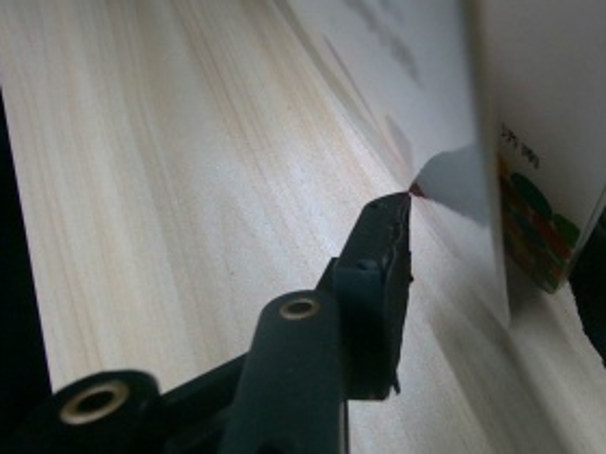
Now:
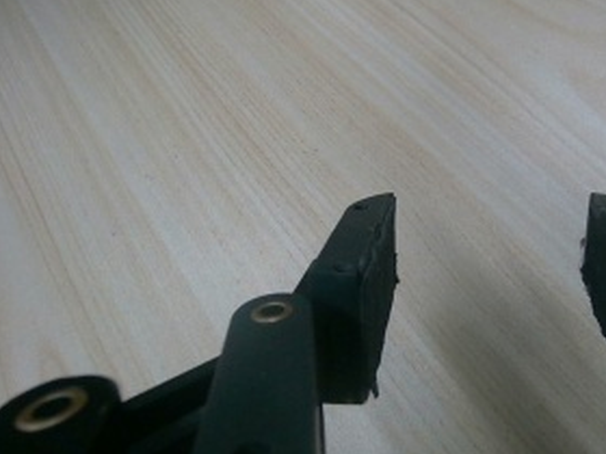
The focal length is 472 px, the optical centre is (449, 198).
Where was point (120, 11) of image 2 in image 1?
out of view
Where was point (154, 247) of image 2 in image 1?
[329, 125]
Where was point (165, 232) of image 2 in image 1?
[340, 113]
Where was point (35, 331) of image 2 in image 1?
[217, 184]
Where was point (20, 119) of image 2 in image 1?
out of view
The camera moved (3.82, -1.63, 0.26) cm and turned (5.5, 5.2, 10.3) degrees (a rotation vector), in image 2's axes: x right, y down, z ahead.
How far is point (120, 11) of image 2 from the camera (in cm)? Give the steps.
In image 1: out of view, so can't triangulate
Depth ~ 20.0 cm
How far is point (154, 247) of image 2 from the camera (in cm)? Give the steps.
In image 1: (329, 125)
Lens distortion: small
With the camera's turn undone = (329, 125) rotated by (-5.5, -5.2, -10.3) degrees = (276, 196)
Disparity in x = 276 - 154 = 122 px
Pixels from centre = 276 - 449 = -173 px
Depth = (focal length * move right - pixels from centre * move ahead) / disparity = (472 * 3.82 - (-173) * 0.26) / 122 = (1803.04 - (-44.98)) / 122 = 1848.02 / 122 = 15.1 cm
